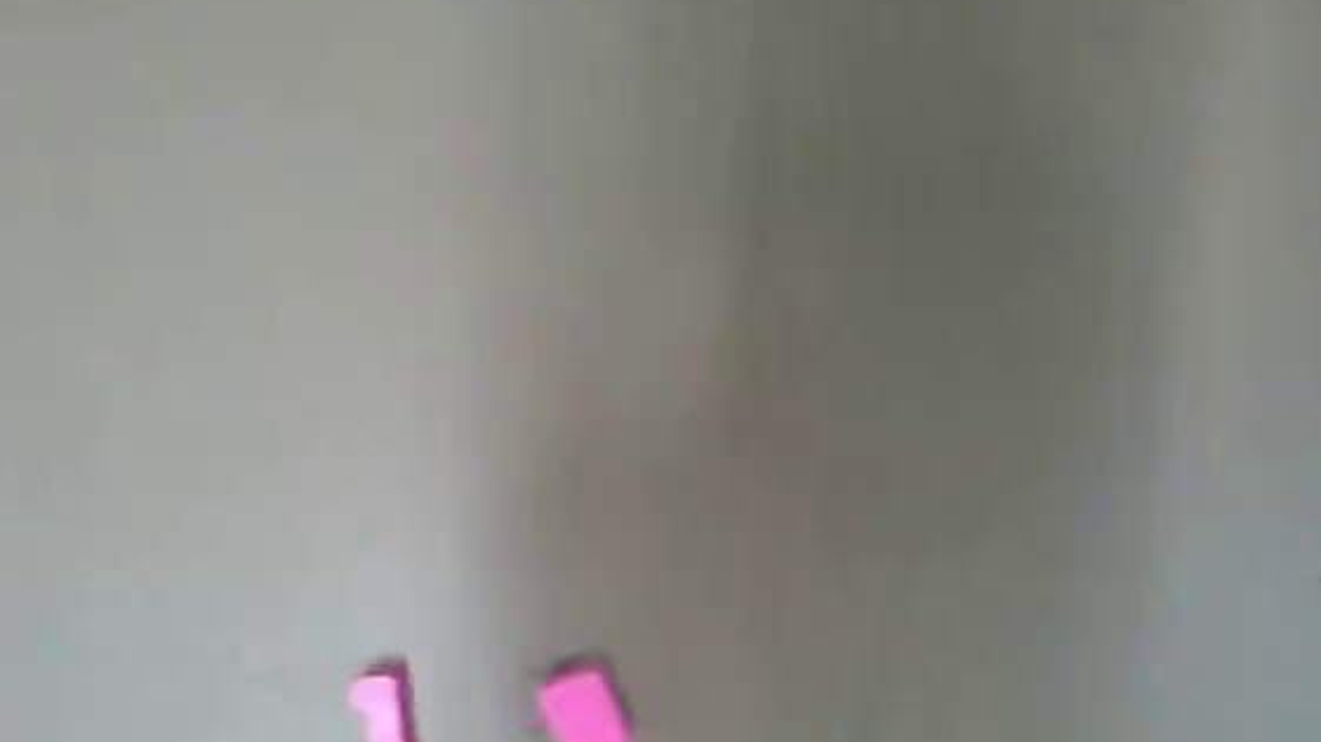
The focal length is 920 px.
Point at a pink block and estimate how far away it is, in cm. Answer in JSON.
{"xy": [575, 700], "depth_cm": 31.7}
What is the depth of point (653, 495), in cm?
32.1
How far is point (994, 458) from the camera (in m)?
0.317
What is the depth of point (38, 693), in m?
0.329
